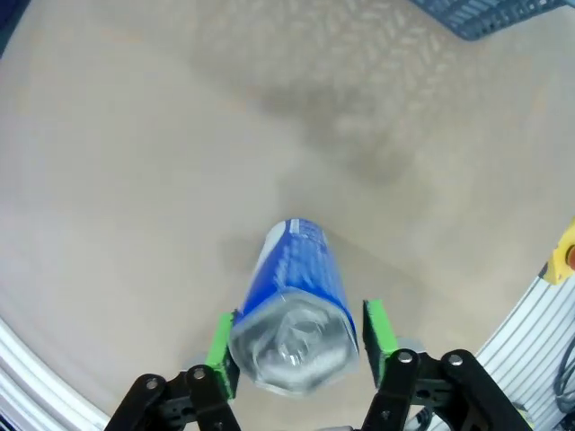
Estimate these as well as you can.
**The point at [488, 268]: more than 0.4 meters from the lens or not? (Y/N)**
N

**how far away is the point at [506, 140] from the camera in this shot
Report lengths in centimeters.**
22.5

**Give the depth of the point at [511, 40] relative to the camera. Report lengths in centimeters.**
20.3

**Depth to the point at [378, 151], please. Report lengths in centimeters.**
23.2

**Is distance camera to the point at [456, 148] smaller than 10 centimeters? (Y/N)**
N

